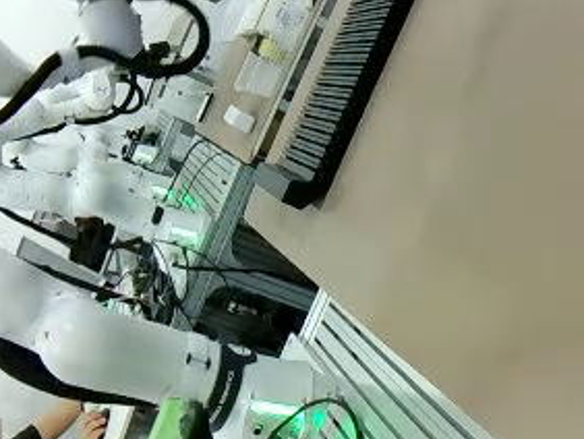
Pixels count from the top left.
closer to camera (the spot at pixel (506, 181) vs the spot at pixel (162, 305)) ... the spot at pixel (506, 181)
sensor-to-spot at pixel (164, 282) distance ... 2.32 m
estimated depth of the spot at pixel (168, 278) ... 2.26 m
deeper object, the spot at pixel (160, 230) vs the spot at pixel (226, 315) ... the spot at pixel (226, 315)
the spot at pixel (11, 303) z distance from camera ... 0.92 m
